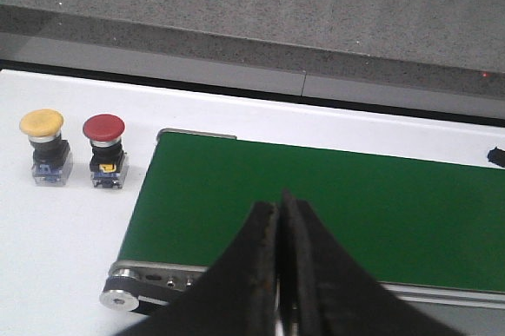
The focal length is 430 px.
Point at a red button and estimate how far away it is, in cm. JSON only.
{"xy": [102, 128], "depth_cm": 41.6}
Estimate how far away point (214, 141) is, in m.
0.431
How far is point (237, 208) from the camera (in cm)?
37.3
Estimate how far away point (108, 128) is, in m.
0.417
